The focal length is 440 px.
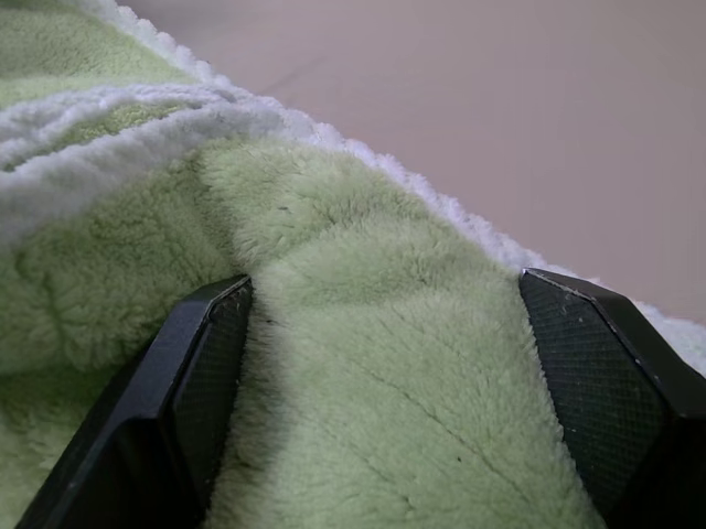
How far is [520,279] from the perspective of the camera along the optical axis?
0.315 feet

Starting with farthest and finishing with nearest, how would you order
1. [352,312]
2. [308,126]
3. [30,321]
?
[308,126] > [352,312] > [30,321]

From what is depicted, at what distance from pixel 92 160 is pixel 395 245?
0.060 meters

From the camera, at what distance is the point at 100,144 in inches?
3.11

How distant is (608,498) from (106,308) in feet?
0.277

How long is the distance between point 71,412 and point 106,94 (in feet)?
0.207

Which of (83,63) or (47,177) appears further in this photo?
(83,63)

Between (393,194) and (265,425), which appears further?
(393,194)

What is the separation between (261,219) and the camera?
0.095 metres

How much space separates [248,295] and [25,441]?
0.142 feet

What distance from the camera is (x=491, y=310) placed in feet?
0.293

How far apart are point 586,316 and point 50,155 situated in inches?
3.74

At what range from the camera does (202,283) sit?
0.286 feet

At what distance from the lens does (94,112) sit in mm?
84

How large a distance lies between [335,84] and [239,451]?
12.4cm

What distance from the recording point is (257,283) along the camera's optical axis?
9.3 centimetres

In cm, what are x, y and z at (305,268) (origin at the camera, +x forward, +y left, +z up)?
(9.2, 0.9, -0.1)

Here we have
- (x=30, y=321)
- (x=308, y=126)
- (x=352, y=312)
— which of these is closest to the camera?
(x=30, y=321)

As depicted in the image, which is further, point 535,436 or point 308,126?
point 308,126

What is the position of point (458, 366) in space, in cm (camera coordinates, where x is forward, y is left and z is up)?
(7.9, -2.0, -1.9)

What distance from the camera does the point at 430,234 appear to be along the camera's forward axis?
9.7 centimetres

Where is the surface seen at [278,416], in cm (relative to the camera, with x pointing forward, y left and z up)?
(7.7, 1.2, -2.7)

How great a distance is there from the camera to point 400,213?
0.327 ft
